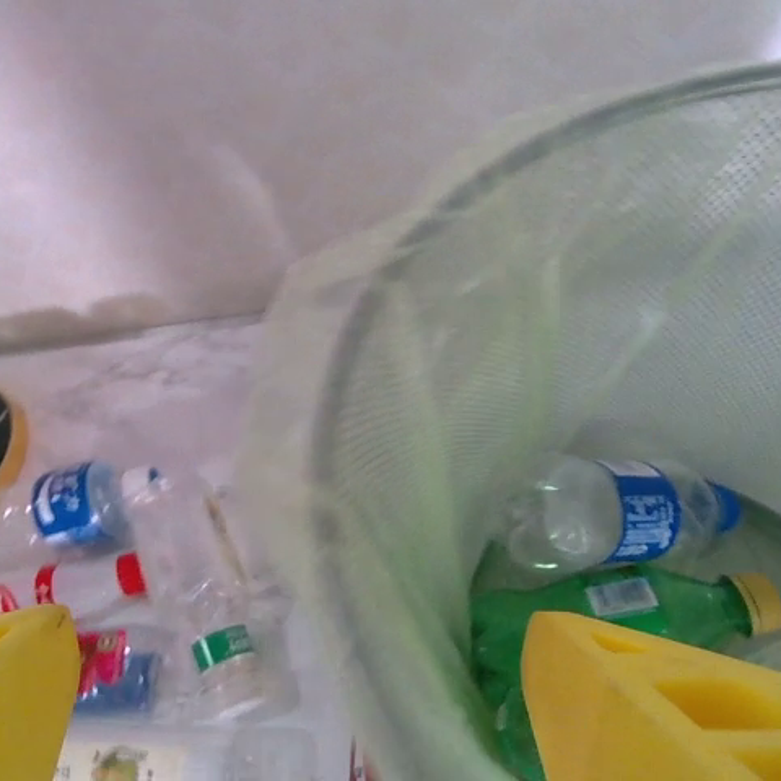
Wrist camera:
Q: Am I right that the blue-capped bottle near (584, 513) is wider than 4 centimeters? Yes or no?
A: Yes.
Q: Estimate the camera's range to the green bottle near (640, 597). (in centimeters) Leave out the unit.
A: 33.2
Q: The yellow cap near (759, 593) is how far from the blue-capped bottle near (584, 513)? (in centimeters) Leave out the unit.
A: 10.7
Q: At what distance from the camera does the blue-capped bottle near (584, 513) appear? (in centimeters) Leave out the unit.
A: 32.6
